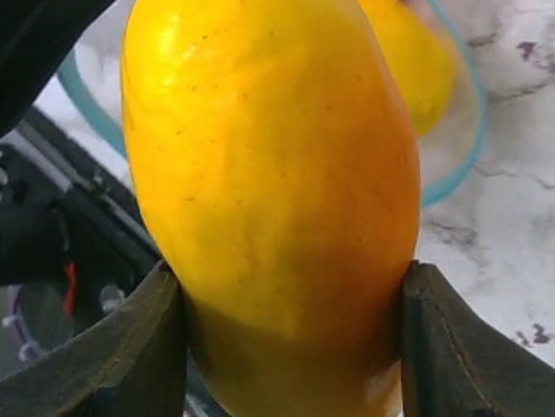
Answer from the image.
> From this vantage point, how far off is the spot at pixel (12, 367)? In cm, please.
around 62.5 cm
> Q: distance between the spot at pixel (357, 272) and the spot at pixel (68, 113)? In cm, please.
around 47.7 cm
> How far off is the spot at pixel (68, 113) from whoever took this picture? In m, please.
around 0.555 m
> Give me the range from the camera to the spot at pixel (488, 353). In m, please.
around 0.088 m
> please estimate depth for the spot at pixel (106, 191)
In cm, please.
around 52.9 cm
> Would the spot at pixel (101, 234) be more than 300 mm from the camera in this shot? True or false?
true
